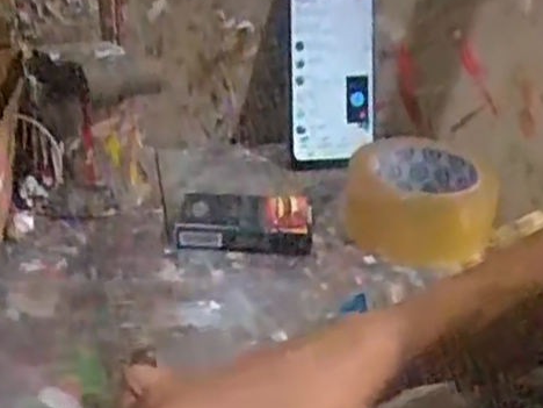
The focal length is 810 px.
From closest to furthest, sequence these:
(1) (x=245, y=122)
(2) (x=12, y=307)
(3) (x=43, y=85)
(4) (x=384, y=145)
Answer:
(2) (x=12, y=307), (3) (x=43, y=85), (4) (x=384, y=145), (1) (x=245, y=122)

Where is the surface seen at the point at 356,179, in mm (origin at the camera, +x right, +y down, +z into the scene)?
(64, -18, 619)

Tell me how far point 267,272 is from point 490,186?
29.1 centimetres

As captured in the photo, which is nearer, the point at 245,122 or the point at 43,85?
the point at 43,85

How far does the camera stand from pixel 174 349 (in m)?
0.48

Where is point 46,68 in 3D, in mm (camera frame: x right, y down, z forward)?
(-155, -94, 553)

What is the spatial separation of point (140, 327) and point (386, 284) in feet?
0.54

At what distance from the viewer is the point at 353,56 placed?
669mm

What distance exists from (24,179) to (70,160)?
3.7 centimetres

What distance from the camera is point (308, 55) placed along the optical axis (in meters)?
0.65

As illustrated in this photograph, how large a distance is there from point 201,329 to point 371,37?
304 mm

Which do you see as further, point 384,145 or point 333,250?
point 384,145

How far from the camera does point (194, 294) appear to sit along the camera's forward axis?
1.731 feet

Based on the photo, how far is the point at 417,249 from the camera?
0.73 metres

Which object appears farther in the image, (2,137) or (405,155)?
(405,155)

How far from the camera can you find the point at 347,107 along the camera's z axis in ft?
2.21

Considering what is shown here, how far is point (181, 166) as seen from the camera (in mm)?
633

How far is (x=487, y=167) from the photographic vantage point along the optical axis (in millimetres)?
751

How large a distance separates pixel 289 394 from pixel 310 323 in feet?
0.53

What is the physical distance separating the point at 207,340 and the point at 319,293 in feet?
0.28

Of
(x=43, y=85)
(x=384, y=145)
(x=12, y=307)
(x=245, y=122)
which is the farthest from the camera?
(x=245, y=122)

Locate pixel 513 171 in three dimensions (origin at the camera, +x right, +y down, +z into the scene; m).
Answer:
(0.221, -0.030, 0.762)

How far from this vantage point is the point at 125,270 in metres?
0.54
